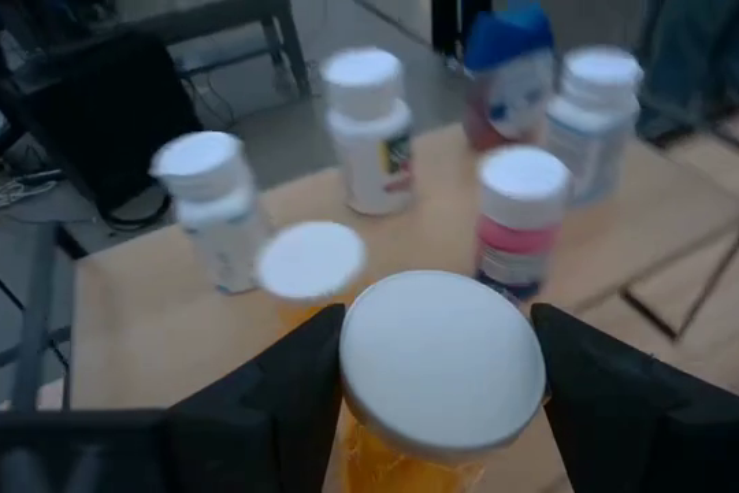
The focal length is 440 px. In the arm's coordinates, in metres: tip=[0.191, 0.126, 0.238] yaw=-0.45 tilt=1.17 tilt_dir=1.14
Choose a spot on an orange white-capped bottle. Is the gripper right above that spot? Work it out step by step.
Orange white-capped bottle: at (433, 377)
Spot straight below the gripper: (442, 327)
Error right in the image ≈ -0.003 m
Error up in the image ≈ -0.019 m
Image right, in the arm's axes = (cos(yaw), sin(yaw)) = (cos(-0.45), sin(-0.45)) = (0.900, -0.435)
Image up, in the arm's axes = (-sin(yaw), cos(yaw)) = (0.435, 0.900)
Move = error right * image right + error up * image up = -0.003 * (0.900, -0.435) + (-0.019) * (0.435, 0.900) = (-0.011, -0.016) m
New position = tip + move = (0.191, 0.126) + (-0.011, -0.016) = (0.180, 0.110) m
Length of the move = sqrt((-0.011)^2 + (-0.016)^2) = 0.019 m
Lined up (within 0.02 m)? 0.019 < 0.02, so yes
